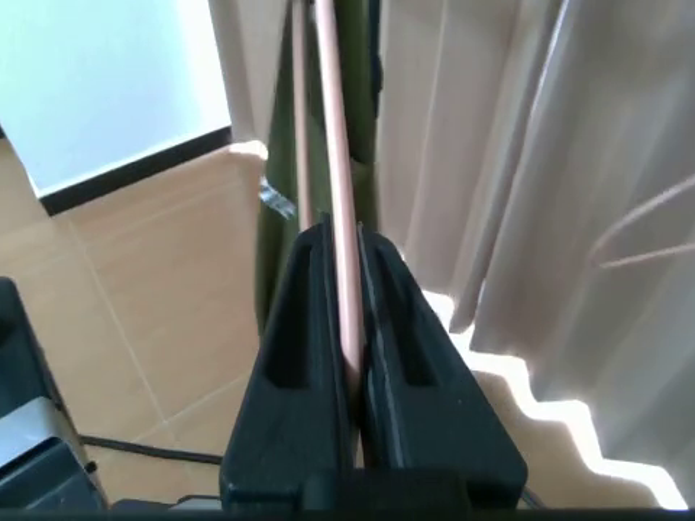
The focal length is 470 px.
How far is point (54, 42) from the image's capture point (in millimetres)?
1389

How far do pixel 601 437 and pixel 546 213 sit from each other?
531 mm

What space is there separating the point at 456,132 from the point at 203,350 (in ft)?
2.78

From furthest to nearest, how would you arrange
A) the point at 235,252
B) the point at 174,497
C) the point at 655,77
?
the point at 235,252 > the point at 174,497 > the point at 655,77

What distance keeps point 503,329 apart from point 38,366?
99.8 centimetres

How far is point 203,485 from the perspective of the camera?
1.02 m

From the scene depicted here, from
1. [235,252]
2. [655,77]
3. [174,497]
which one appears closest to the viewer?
[655,77]

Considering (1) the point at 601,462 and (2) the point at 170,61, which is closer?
(1) the point at 601,462

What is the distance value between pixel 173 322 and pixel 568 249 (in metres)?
1.02

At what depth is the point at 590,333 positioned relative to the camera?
0.98 metres

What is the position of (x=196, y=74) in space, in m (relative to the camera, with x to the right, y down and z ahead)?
(-0.576, -0.708, 1.733)

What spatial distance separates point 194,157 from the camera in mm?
1856

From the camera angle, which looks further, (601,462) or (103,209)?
(103,209)

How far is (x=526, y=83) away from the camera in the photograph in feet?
2.54

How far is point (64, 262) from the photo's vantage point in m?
1.50

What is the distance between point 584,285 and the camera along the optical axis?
36.20 inches

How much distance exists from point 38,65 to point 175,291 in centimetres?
85.3

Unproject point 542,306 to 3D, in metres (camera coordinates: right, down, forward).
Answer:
(0.415, 0.098, 1.043)

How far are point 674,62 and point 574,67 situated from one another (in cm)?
12.0

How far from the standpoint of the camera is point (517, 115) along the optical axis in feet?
2.67

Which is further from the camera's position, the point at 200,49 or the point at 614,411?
the point at 200,49

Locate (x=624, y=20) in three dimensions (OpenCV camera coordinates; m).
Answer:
(0.361, -0.313, 0.639)

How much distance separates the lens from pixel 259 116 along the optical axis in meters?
1.49
